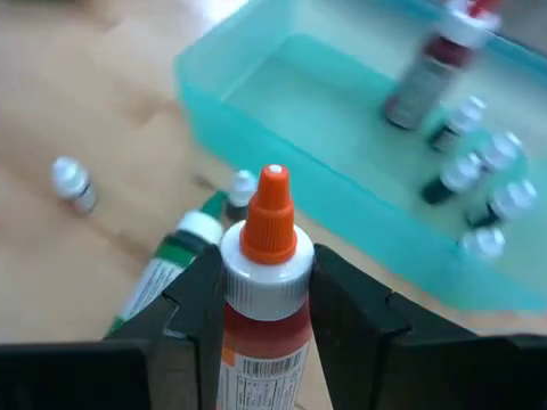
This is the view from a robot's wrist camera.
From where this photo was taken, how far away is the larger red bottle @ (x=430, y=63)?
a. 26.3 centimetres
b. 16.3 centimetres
a
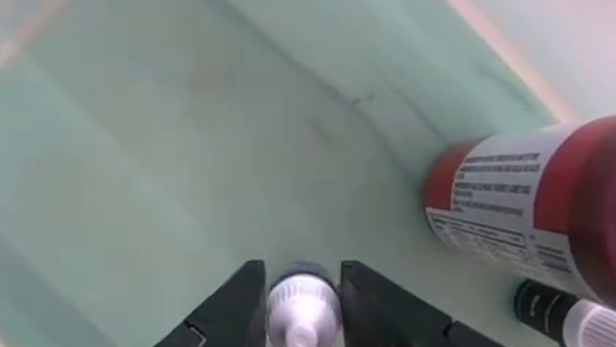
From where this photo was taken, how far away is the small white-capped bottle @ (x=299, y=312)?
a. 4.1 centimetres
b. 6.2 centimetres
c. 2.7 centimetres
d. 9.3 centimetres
d
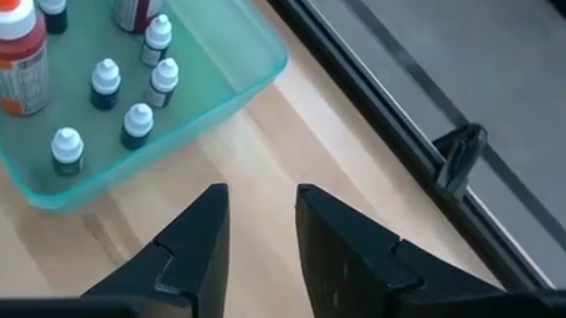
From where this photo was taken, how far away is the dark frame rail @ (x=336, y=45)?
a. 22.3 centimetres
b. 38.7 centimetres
b
